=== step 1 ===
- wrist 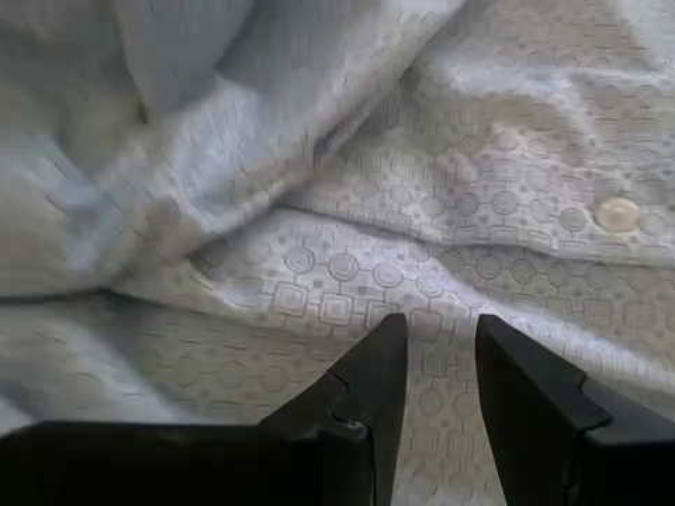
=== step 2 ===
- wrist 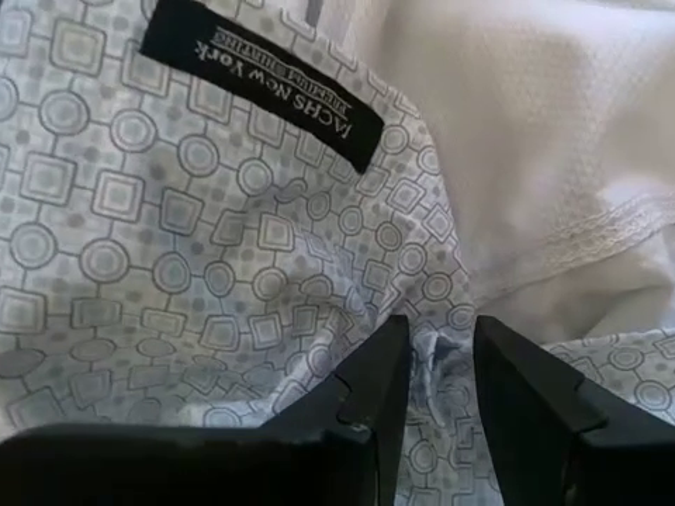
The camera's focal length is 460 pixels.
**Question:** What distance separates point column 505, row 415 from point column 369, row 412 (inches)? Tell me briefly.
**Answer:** That's roughly 1.2 inches.

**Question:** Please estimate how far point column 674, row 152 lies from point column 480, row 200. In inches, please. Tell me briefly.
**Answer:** roughly 2.0 inches

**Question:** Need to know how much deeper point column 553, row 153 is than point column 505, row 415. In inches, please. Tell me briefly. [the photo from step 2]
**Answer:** Point column 553, row 153 is farther by 1.1 inches.

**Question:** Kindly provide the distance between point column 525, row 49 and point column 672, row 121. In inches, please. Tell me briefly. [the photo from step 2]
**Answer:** I get 1.7 inches.

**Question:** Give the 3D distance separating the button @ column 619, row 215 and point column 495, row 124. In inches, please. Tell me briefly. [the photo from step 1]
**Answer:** Looks like 1.8 inches.

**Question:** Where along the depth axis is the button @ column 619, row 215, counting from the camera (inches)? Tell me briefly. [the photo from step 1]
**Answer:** I'd estimate 4.9 inches.

